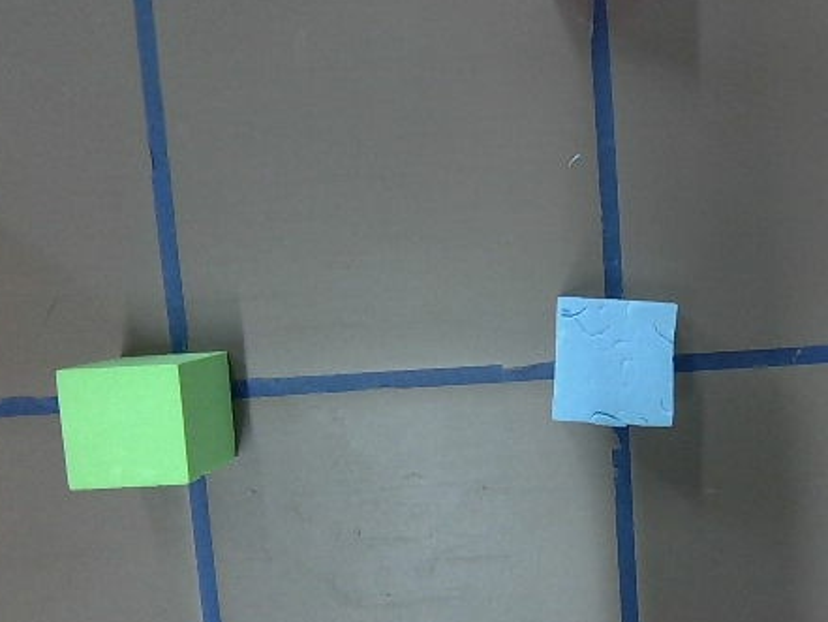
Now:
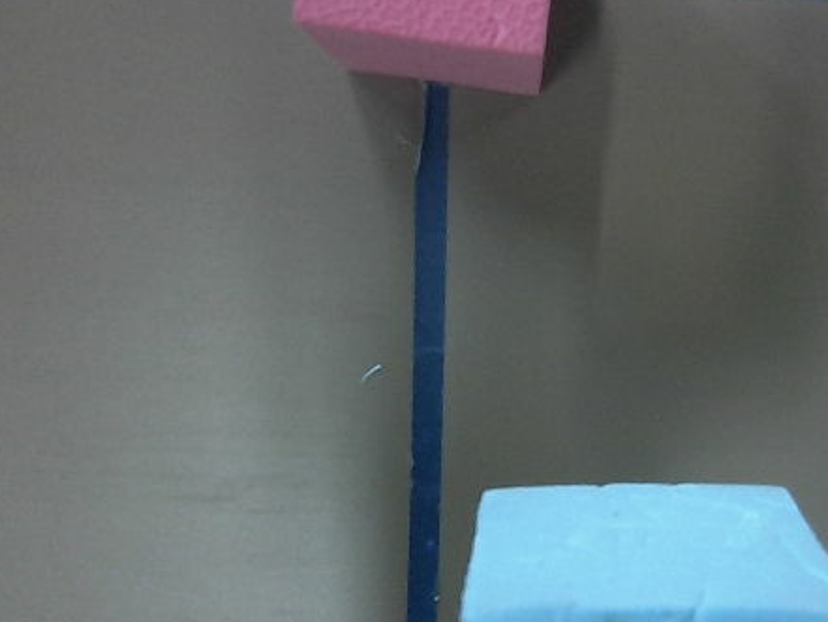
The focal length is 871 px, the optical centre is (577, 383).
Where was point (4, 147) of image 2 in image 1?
[364, 50]
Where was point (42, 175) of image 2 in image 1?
[385, 64]
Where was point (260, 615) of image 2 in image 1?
[518, 314]
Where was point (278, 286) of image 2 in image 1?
[517, 114]
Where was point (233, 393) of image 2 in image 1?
[496, 180]
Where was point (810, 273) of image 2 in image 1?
[827, 72]
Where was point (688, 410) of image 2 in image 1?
[762, 164]
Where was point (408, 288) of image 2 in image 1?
[591, 107]
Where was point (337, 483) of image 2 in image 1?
[558, 229]
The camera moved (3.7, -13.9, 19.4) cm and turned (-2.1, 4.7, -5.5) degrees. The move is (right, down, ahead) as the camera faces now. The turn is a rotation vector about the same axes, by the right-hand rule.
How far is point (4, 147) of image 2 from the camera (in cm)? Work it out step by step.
Match in image 1: (364, 50)
Lens distortion: small
Without the rotation = (364, 50) rotated by (2.1, -4.7, 5.5) degrees = (319, -18)
Shift in x = 319 - 4 = 315 px
Pixels from centre = 319 - 577 = -258 px
Depth = (focal length * move right - pixels from centre * move ahead) / shift = (871 * 3.7 - (-258) * 19.4) / 315 = (3222.7 - (-5005.2)) / 315 = 8227.9 / 315 = 26.1 cm
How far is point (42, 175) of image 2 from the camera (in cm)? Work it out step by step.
Match in image 1: (385, 64)
Lens distortion: small
Without the rotation = (385, 64) rotated by (2.1, -4.7, 5.5) degrees = (340, -1)
Shift in x = 340 - 42 = 298 px
Pixels from centre = 340 - 577 = -237 px
Depth = (focal length * move right - pixels from centre * move ahead) / shift = (871 * 3.7 - (-237) * 19.4) / 298 = (3222.7 - (-4597.8)) / 298 = 7820.5 / 298 = 26.2 cm
